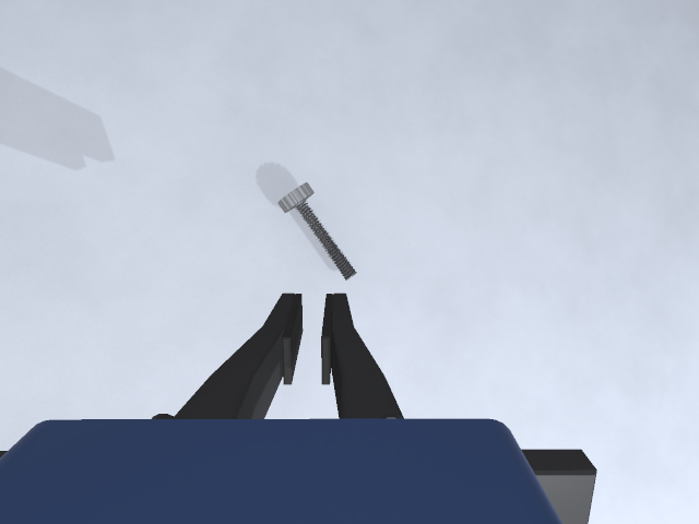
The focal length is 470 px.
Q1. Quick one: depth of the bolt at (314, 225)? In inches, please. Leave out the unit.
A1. 9.7

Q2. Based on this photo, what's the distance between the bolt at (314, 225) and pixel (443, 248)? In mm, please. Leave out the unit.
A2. 87

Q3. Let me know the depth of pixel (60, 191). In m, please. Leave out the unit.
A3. 0.219

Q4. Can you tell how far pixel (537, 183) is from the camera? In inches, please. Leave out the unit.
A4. 12.5

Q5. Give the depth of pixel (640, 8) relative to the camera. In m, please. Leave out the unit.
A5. 0.373

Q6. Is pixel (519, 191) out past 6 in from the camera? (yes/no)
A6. Yes

